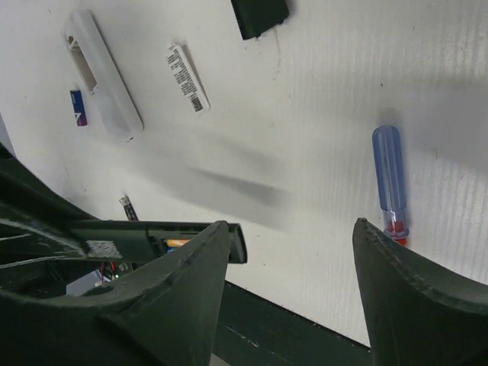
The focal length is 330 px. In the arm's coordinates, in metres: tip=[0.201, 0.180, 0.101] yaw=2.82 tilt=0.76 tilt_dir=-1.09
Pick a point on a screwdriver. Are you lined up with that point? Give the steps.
Screwdriver: pixel (386, 136)
Going straight down, the gripper lands at: (366, 172)
Error right in the image ~ 0.014 m
Error up in the image ~ 0.028 m
Image right, in the arm's axes = (cos(yaw), sin(yaw)) = (cos(2.82), sin(2.82)) = (-0.949, 0.316)
Image up, in the arm's axes = (-sin(yaw), cos(yaw)) = (-0.316, -0.949)
Move = error right * image right + error up * image up = 0.014 * (-0.949, 0.316) + 0.028 * (-0.316, -0.949) = (-0.022, -0.022) m
New position = tip + move = (0.201, 0.180) + (-0.022, -0.022) = (0.179, 0.158) m
Distance to move = sqrt((-0.022)**2 + (-0.022)**2) = 0.031 m
Lined up (within 0.02 m)? 0.031 >= 0.02, so no
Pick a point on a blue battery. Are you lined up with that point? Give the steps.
Blue battery: pixel (76, 97)
Going straight down, the gripper lands at: (366, 172)
Error right in the image ~ -0.363 m
Error up in the image ~ 0.028 m
Image right, in the arm's axes = (cos(yaw), sin(yaw)) = (cos(2.82), sin(2.82)) = (-0.949, 0.316)
Image up, in the arm's axes = (-sin(yaw), cos(yaw)) = (-0.316, -0.949)
Move = error right * image right + error up * image up = -0.363 * (-0.949, 0.316) + 0.028 * (-0.316, -0.949) = (0.336, -0.141) m
New position = tip + move = (0.201, 0.180) + (0.336, -0.141) = (0.537, 0.039) m
Distance to move = sqrt(0.336**2 + (-0.141)**2) = 0.364 m
Lined up (within 0.02 m)? 0.364 >= 0.02, so no
